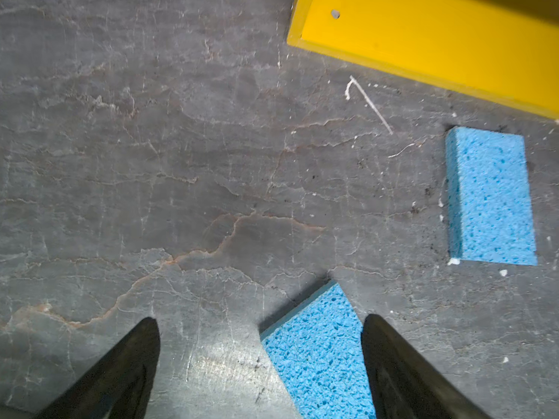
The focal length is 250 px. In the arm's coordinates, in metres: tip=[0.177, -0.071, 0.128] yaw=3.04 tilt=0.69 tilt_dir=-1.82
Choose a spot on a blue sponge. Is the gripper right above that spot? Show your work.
Blue sponge: at (490, 205)
Where the gripper would land: (241, 288)
Offset right in the picture ~ 0.235 m
Offset up in the picture ~ 0.066 m
Picture right, in the arm's axes = (cos(yaw), sin(yaw)) = (cos(3.04), sin(3.04)) = (-0.995, 0.101)
Picture up, in the arm's axes = (-sin(yaw), cos(yaw)) = (-0.101, -0.995)
Move = offset right * picture right + offset up * picture up = 0.235 * (-0.995, 0.101) + 0.066 * (-0.101, -0.995) = (-0.240, -0.042) m
New position = tip + move = (0.177, -0.071) + (-0.240, -0.042) = (-0.063, -0.113) m
Distance to move = sqrt((-0.240)**2 + (-0.042)**2) = 0.244 m
Lined up (within 0.02 m)? 0.244 >= 0.02, so no
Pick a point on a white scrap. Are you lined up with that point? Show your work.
White scrap: at (353, 81)
Where the gripper would land: (241, 288)
Offset right in the picture ~ 0.114 m
Offset up in the picture ~ 0.187 m
Picture right, in the arm's axes = (cos(yaw), sin(yaw)) = (cos(3.04), sin(3.04)) = (-0.995, 0.101)
Picture up, in the arm's axes = (-sin(yaw), cos(yaw)) = (-0.101, -0.995)
Move = offset right * picture right + offset up * picture up = 0.114 * (-0.995, 0.101) + 0.187 * (-0.101, -0.995) = (-0.132, -0.175) m
New position = tip + move = (0.177, -0.071) + (-0.132, -0.175) = (0.045, -0.246) m
Distance to move = sqrt((-0.132)**2 + (-0.175)**2) = 0.219 m
Lined up (within 0.02 m)? 0.219 >= 0.02, so no
